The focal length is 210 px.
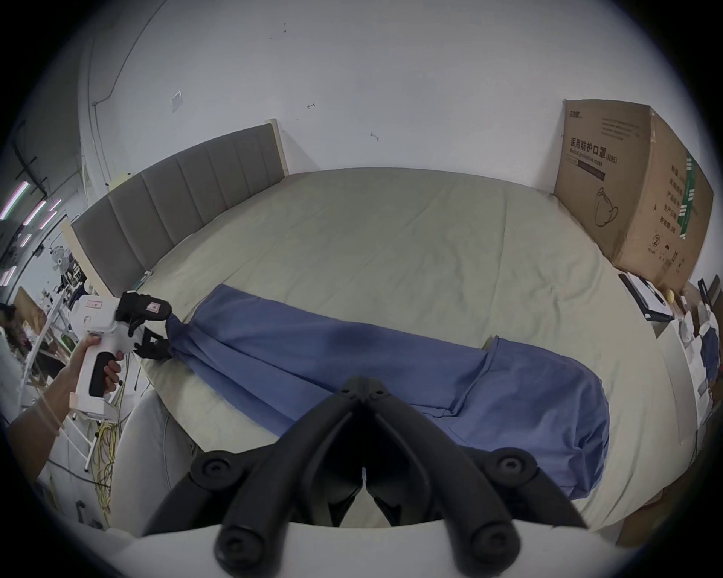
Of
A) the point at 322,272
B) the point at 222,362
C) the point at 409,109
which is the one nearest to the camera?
the point at 222,362

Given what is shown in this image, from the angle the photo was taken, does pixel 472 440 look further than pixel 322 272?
No

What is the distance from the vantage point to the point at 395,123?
2.654 ft

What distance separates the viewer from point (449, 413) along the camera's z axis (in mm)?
173

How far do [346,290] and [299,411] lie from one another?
0.639ft

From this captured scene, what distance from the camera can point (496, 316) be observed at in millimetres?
267

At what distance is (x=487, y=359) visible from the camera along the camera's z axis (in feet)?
0.692

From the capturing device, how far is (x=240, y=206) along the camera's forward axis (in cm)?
82.6

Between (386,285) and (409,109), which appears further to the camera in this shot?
(409,109)

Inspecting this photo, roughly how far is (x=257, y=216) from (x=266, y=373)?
60.8 cm

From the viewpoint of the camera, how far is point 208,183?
0.704 metres

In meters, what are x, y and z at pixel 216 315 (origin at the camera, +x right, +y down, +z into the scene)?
(-0.249, 0.045, 0.313)

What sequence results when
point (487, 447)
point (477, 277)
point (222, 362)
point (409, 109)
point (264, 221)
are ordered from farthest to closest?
point (409, 109) → point (264, 221) → point (477, 277) → point (222, 362) → point (487, 447)

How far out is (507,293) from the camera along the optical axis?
294 millimetres

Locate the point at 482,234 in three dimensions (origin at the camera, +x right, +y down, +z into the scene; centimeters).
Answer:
(27.6, -12.5, 42.6)

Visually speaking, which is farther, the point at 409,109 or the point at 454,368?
the point at 409,109

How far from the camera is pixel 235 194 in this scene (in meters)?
0.856

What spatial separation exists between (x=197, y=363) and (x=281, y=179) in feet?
3.921

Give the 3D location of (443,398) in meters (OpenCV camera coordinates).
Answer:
(0.082, 0.109, 0.187)

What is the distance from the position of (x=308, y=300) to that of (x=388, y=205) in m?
0.386

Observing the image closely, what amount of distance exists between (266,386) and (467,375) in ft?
0.728

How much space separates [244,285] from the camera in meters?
0.378

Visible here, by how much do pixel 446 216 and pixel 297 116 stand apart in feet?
3.433
